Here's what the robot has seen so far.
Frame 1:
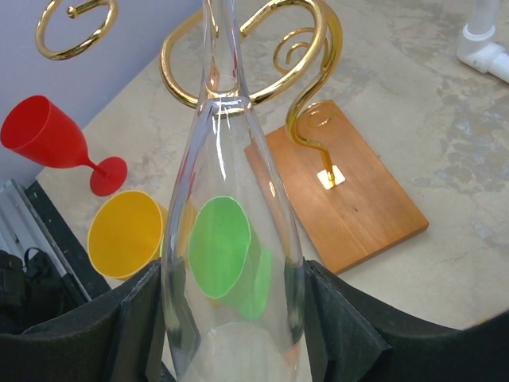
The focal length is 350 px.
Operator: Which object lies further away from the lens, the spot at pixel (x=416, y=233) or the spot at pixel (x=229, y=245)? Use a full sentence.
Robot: Between the spot at pixel (x=416, y=233) and the spot at pixel (x=229, y=245), the greater distance from the camera belongs to the spot at pixel (x=416, y=233).
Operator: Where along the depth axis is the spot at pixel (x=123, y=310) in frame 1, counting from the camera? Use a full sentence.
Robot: From the lens, the spot at pixel (x=123, y=310) in frame 1 is about 8.5 centimeters away.
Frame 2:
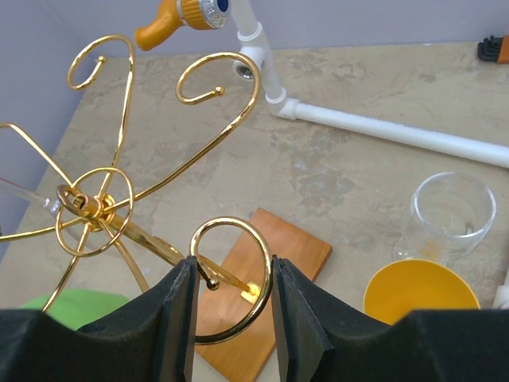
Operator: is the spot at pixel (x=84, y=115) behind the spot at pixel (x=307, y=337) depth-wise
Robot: Yep.
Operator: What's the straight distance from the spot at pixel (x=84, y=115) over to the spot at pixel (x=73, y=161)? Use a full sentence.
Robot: The spot at pixel (x=84, y=115) and the spot at pixel (x=73, y=161) are 11.7 centimeters apart.
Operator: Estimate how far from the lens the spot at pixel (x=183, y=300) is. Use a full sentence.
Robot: Along the camera's viewing axis, the spot at pixel (x=183, y=300) is 10.1 centimeters out.
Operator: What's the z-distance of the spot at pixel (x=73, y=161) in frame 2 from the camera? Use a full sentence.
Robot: The distance from the camera to the spot at pixel (x=73, y=161) in frame 2 is 68.8 centimeters.
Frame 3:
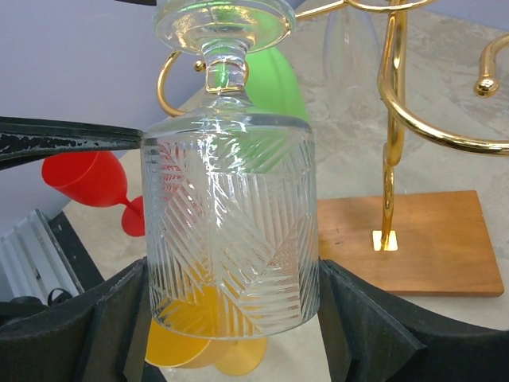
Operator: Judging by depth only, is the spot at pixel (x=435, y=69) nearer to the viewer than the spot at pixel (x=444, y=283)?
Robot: Nope.
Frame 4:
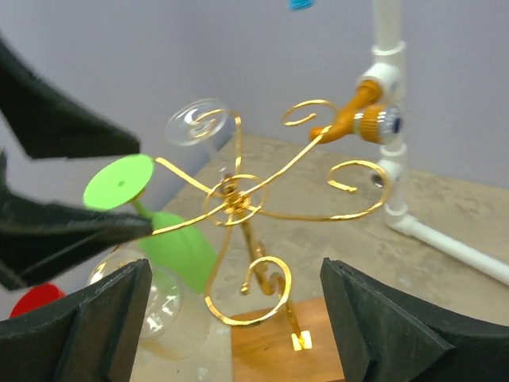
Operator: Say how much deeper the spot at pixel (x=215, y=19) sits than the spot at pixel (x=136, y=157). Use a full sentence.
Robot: Relative to the camera, the spot at pixel (x=215, y=19) is deeper than the spot at pixel (x=136, y=157) by 37.4 centimeters.
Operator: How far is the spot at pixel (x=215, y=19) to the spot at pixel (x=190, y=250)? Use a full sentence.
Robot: A straight line from the spot at pixel (x=215, y=19) to the spot at pixel (x=190, y=250) would be 54.7 centimeters long.
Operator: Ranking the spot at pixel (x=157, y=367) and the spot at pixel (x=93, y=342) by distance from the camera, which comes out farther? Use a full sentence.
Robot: Seen from the camera, of the spot at pixel (x=157, y=367) and the spot at pixel (x=93, y=342) the further one is the spot at pixel (x=157, y=367).
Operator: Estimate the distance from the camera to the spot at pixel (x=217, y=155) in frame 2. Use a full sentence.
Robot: From the lens, the spot at pixel (x=217, y=155) in frame 2 is about 59.1 centimeters away.
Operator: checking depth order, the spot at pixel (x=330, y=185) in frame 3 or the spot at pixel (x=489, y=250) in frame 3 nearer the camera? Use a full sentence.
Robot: For the spot at pixel (x=330, y=185) in frame 3 versus the spot at pixel (x=489, y=250) in frame 3, closer to the camera is the spot at pixel (x=489, y=250) in frame 3.
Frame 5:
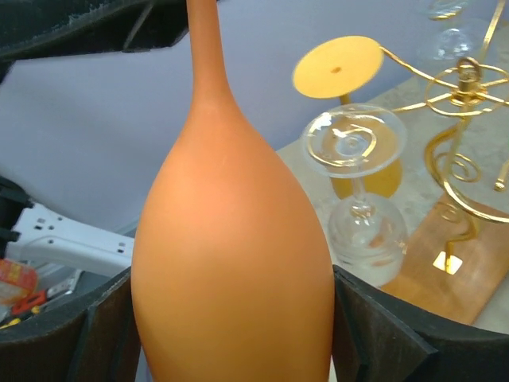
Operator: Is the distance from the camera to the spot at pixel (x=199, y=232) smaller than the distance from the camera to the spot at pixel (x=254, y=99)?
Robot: Yep.
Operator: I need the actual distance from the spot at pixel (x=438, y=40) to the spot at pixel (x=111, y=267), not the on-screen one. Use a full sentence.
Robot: Taking depth into account, the spot at pixel (x=438, y=40) and the spot at pixel (x=111, y=267) are 46.1 centimeters apart.
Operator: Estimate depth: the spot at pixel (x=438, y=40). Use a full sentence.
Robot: Relative to the camera, the spot at pixel (x=438, y=40) sits at a depth of 33.7 centimeters.
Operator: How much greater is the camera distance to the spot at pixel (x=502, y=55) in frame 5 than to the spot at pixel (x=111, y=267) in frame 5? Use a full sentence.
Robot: Along the optical axis, the spot at pixel (x=502, y=55) in frame 5 lies beyond the spot at pixel (x=111, y=267) in frame 5 by 22.2 centimeters.
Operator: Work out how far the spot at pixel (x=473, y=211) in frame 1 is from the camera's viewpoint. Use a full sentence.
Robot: The spot at pixel (x=473, y=211) in frame 1 sits 38.7 centimeters from the camera.
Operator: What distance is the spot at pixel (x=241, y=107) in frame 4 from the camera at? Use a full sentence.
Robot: Seen from the camera, the spot at pixel (x=241, y=107) in frame 4 lies at a depth of 87.4 centimeters.
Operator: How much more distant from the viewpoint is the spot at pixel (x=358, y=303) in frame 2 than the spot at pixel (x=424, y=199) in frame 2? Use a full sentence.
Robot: Seen from the camera, the spot at pixel (x=358, y=303) in frame 2 lies further off than the spot at pixel (x=424, y=199) in frame 2 by about 12.8 centimeters.
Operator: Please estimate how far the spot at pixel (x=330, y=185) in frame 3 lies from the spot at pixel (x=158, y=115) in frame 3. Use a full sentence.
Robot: The distance separating the spot at pixel (x=330, y=185) in frame 3 and the spot at pixel (x=158, y=115) in frame 3 is roughly 37.1 centimeters.
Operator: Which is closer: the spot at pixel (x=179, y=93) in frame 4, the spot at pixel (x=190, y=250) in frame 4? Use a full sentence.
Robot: From the camera's viewpoint, the closer of the spot at pixel (x=179, y=93) in frame 4 and the spot at pixel (x=190, y=250) in frame 4 is the spot at pixel (x=190, y=250) in frame 4.
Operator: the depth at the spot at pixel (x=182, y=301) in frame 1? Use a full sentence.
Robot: Along the camera's viewing axis, the spot at pixel (x=182, y=301) in frame 1 is 10.7 centimeters out.
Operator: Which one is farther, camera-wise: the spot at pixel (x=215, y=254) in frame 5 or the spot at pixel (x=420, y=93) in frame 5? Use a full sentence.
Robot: Looking at the spot at pixel (x=215, y=254) in frame 5 and the spot at pixel (x=420, y=93) in frame 5, the one further back is the spot at pixel (x=420, y=93) in frame 5.
